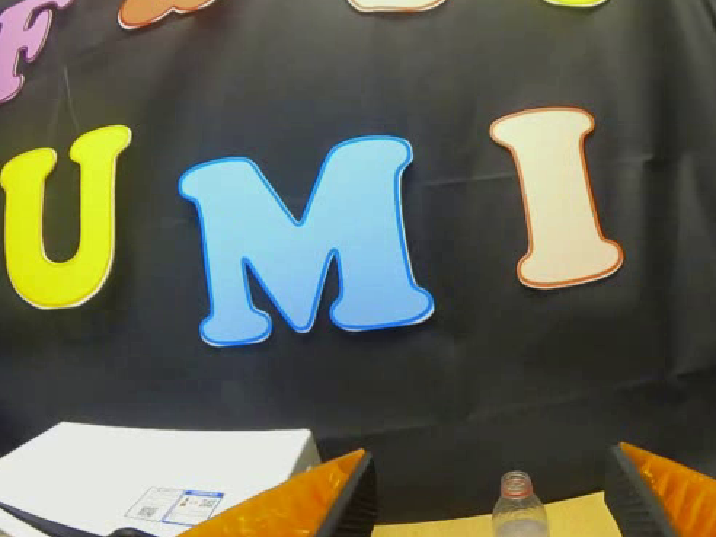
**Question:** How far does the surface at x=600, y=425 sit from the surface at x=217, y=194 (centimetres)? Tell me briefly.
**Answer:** My estimate is 70.2 cm.

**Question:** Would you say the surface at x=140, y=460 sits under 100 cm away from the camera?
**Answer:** Yes.

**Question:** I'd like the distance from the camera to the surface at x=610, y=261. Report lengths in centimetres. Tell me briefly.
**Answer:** I'd estimate 61.5 cm.

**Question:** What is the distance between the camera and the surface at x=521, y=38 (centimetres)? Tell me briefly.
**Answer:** 63.2 cm, roughly.

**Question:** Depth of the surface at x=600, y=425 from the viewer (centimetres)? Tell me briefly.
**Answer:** 61.1 cm or so.

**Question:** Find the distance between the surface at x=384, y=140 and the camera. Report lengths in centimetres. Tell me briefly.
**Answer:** It's 65.2 cm away.

